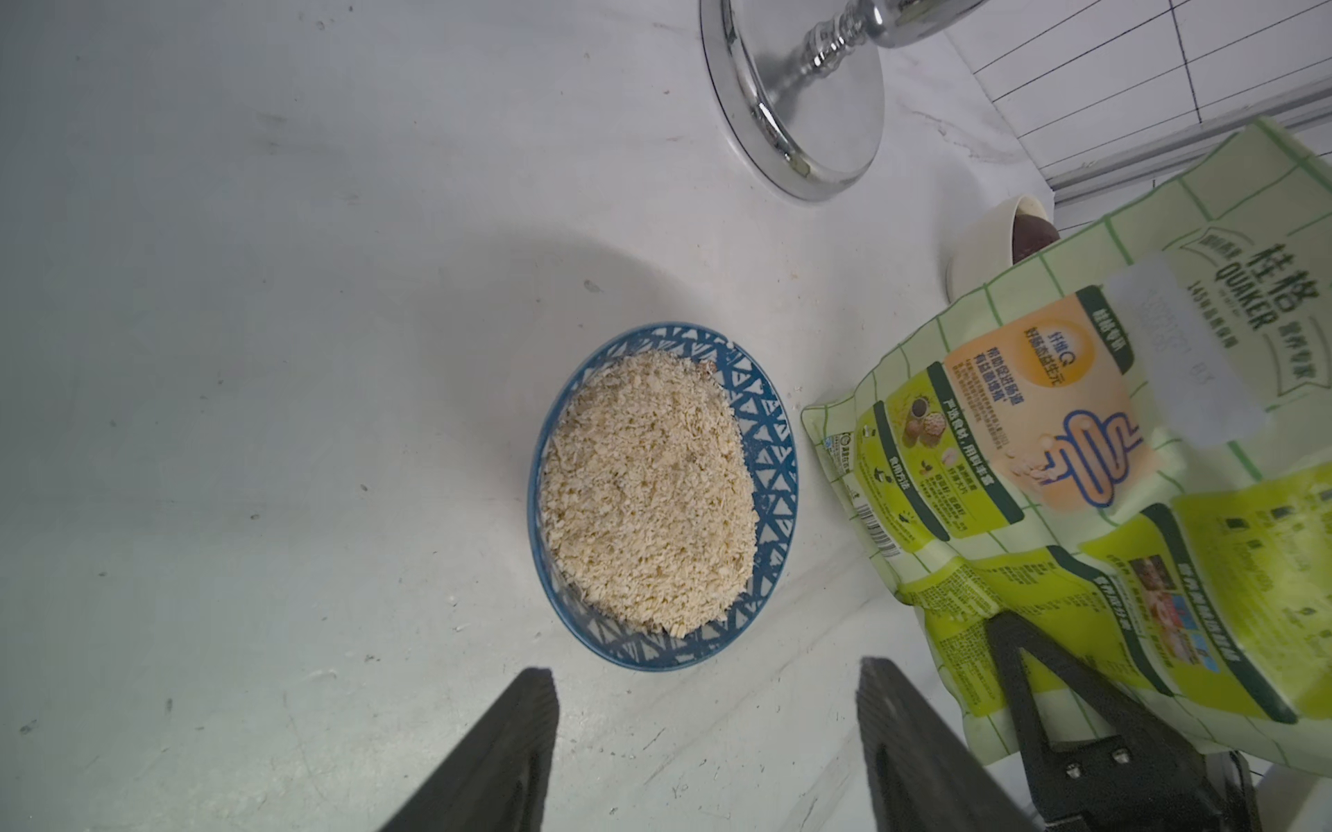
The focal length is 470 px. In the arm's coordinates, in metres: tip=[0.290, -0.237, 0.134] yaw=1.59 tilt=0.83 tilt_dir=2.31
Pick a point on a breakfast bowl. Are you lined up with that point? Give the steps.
Breakfast bowl: pixel (775, 461)
Where the gripper would land if lowered vertically: (554, 600)
Gap right in the picture ≈ 0.103 m
Gap up in the picture ≈ 0.036 m
Picture right, in the arm's axes = (cos(yaw), sin(yaw)) = (cos(1.59), sin(1.59)) = (-0.019, 1.000)
Picture up, in the arm's axes = (-sin(yaw), cos(yaw)) = (-1.000, -0.019)
Move = gap right × picture right + gap up × picture up = 0.103 × (-0.019, 1.000) + 0.036 × (-1.000, -0.019) = (-0.038, 0.102) m
Goal = tip + move = (0.290, -0.237) + (-0.038, 0.102) = (0.252, -0.135) m
Length of the move = √((-0.038)² + 0.102²) = 0.109 m
Lined up (within 0.02 m)? 0.109 ≥ 0.02, so no
